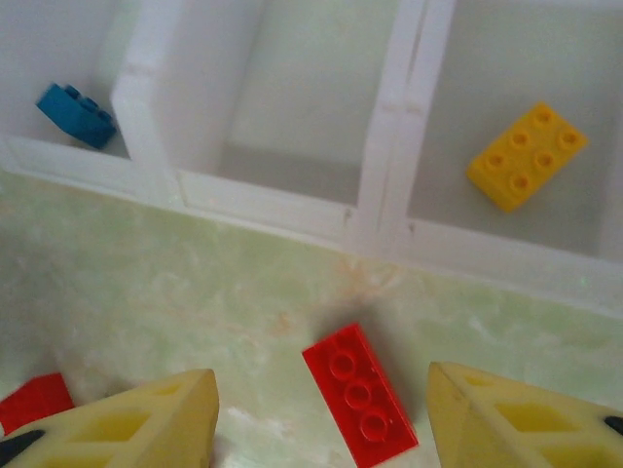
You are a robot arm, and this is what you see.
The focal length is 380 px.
(1) To slide the yellow brick at [541, 141] away from the centre of the photo, which side of it should you push on, left or right?
Solution: left
(2) Moving sideways at a steady speed, the yellow brick at [541, 141] would exit the picture slowest by heading which way, left or right?
Solution: left
(3) If I tell someone standing where the camera is to look right of the red rectangular plastic lego brick at [371, 418] to find the small blue square brick at [76, 114], is that correct advice?
Solution: no
(4) If the photo were a map with north at the top, would the yellow brick at [541, 141] be north of the red rectangular plastic lego brick at [371, 418]?
Solution: yes
(5) If a box is put right beside the small blue square brick at [76, 114] on its left-hand side in the picture, is it horizontally closer to the red rectangular plastic lego brick at [371, 418] than the small blue square brick at [76, 114] is?
Solution: no
(6) In a NumPy image array indexed as img[row, col] with row 0 at the top, is the row index of the small blue square brick at [76, 114] larger than that of the red rectangular plastic lego brick at [371, 418]?
Solution: no
